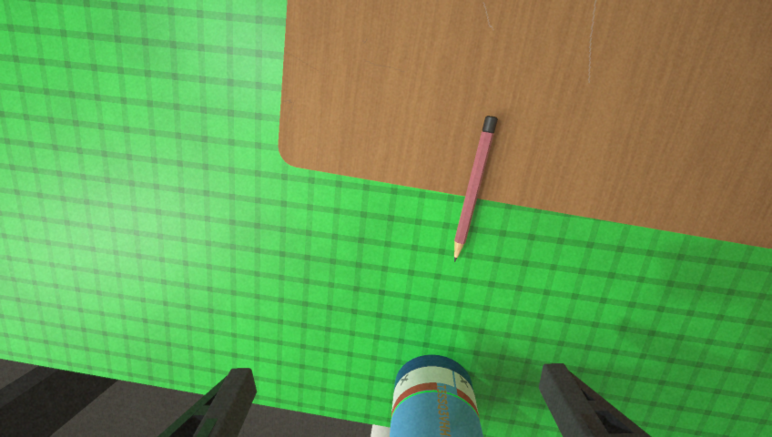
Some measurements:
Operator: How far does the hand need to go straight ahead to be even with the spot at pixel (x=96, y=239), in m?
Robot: Close to 0.173 metres.
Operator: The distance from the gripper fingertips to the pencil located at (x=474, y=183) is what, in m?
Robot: approx 0.157 metres
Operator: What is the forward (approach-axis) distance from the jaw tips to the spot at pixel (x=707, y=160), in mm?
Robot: The spot at pixel (x=707, y=160) is 139 millimetres ahead.
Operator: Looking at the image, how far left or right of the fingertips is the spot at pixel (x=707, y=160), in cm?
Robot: Looks like 21.5 centimetres right.
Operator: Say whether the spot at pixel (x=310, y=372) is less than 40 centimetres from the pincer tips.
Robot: Yes
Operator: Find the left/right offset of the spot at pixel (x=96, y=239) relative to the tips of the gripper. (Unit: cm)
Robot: Looks like 26.1 centimetres left.
